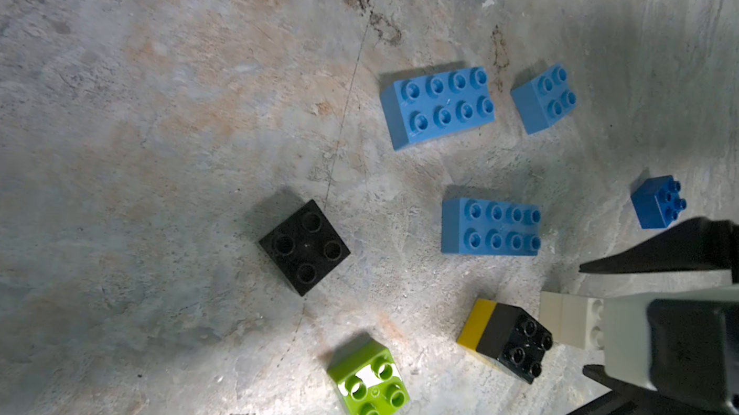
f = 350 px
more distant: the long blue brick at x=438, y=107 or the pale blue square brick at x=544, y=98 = pale blue square brick
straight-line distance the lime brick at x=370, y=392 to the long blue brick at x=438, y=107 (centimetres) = 15.0
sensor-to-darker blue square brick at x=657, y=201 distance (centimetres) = 29.2
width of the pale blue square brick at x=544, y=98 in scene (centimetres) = 3.7
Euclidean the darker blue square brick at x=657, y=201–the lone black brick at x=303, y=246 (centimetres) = 29.2
